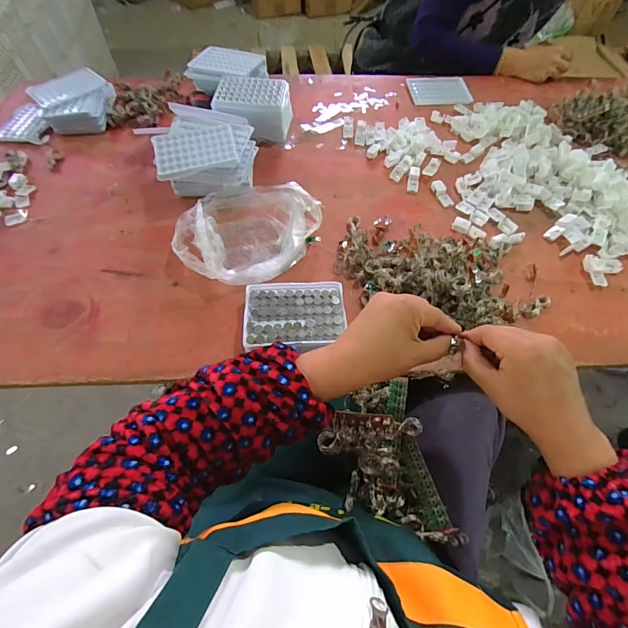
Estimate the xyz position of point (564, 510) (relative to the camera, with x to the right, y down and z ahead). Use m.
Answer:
(0.192, 0.151, 0.286)

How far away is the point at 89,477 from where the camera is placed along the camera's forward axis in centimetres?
26.3

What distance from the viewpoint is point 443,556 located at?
0.405 meters

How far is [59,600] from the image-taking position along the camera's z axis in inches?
6.86

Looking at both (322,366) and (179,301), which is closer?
(322,366)

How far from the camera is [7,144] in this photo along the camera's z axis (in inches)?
27.13

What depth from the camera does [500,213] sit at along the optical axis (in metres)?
0.610

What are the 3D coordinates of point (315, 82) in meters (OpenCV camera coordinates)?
(0.003, -0.517, 0.829)

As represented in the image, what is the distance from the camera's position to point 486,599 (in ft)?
0.846

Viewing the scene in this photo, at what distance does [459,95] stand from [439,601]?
89.4 centimetres

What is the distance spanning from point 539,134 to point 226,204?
0.593 metres

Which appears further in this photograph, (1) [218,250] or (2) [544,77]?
(2) [544,77]

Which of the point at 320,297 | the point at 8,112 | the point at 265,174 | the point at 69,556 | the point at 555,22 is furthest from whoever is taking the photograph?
the point at 555,22

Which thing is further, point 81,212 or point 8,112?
point 8,112

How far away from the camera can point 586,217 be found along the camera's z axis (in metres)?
0.611

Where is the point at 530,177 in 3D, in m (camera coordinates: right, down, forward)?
(0.390, -0.246, 0.667)

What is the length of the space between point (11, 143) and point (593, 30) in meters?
2.540

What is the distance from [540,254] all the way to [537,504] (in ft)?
1.335

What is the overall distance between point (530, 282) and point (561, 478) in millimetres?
334

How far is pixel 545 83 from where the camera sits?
2.757 ft

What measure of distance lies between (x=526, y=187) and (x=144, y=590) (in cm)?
71.9

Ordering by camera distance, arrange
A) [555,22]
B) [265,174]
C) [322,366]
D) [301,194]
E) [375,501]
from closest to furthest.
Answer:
[322,366], [375,501], [301,194], [265,174], [555,22]

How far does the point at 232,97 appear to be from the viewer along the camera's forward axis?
26.45 inches
